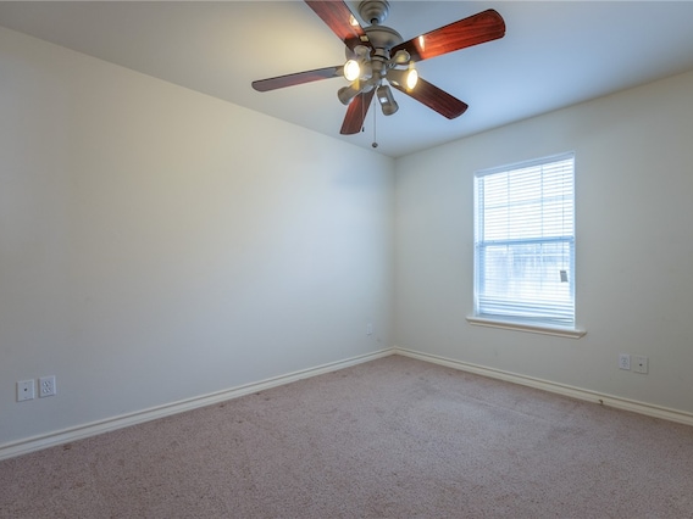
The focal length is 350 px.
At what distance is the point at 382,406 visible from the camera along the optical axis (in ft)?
8.70

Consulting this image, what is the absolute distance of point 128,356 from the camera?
240 centimetres

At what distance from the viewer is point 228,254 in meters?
2.86

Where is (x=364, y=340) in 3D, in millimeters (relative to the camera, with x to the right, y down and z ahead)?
(202, 905, 3871)

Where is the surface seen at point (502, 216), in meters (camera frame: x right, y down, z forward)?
(1.51, -0.42, 3.31)

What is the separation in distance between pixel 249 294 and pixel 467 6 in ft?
8.11

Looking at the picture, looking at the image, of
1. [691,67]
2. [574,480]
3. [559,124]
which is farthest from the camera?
[559,124]

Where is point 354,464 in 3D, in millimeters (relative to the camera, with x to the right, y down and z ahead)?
(45, 1114, 1882)

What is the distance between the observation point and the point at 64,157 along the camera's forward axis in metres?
2.19

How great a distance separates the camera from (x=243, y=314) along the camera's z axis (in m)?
2.94

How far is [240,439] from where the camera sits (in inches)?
85.8

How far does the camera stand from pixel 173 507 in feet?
5.17

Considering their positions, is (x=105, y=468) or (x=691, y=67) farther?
(x=691, y=67)

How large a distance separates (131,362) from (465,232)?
307cm

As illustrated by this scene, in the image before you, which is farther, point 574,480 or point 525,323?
point 525,323

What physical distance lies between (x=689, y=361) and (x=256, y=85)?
10.8 feet

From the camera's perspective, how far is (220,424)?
7.80ft

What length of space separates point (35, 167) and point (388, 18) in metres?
2.21

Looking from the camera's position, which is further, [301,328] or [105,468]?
[301,328]

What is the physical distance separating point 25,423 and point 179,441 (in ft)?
2.81

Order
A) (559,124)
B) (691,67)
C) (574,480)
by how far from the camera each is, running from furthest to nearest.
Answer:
1. (559,124)
2. (691,67)
3. (574,480)

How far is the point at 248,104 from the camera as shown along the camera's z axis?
2.88 meters

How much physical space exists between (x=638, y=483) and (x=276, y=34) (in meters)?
3.06
